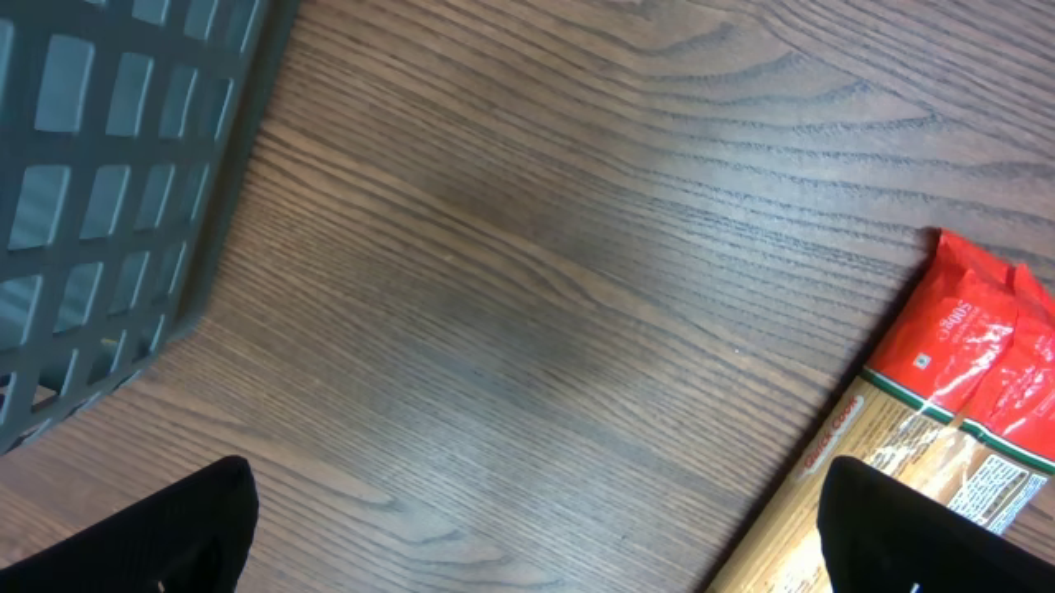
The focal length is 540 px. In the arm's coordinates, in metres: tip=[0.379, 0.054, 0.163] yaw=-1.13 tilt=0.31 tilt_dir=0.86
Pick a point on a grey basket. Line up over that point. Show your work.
Grey basket: at (129, 73)
Spot straight below the gripper: (573, 306)
Error right in the picture ≈ -0.133 m
Error up in the picture ≈ 0.088 m
Picture right, in the arm's axes = (cos(yaw), sin(yaw)) = (cos(-1.13), sin(-1.13)) = (0.427, -0.904)
Picture up, in the arm's axes = (-sin(yaw), cos(yaw)) = (0.904, 0.427)
Move = error right · picture right + error up · picture up = -0.133 · (0.427, -0.904) + 0.088 · (0.904, 0.427) = (0.023, 0.158) m
Goal = tip + move = (0.379, 0.054) + (0.023, 0.158) = (0.402, 0.212) m
Length of the move = √(0.023² + 0.158²) = 0.160 m
Lined up before the move (within 0.02 m)? 0.160 ≥ 0.02, so no
